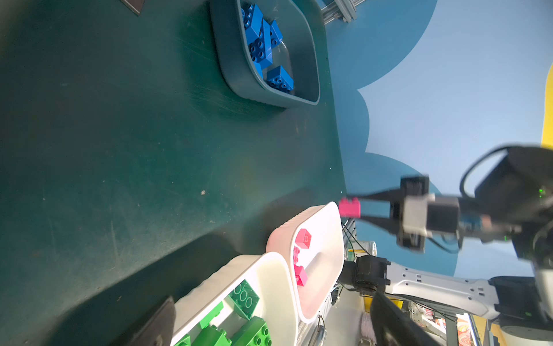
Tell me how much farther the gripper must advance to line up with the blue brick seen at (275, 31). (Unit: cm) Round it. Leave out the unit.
36
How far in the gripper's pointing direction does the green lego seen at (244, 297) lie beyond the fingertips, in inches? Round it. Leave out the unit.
4
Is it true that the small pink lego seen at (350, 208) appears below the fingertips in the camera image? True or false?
False.
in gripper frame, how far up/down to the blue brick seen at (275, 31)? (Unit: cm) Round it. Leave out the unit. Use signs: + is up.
16
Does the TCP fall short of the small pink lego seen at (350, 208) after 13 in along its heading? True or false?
False.
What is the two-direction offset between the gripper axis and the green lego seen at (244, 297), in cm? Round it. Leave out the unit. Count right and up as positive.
[-4, -16]
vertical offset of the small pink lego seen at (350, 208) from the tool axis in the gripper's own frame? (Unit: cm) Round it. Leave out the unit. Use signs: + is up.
-8
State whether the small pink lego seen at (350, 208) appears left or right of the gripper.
right
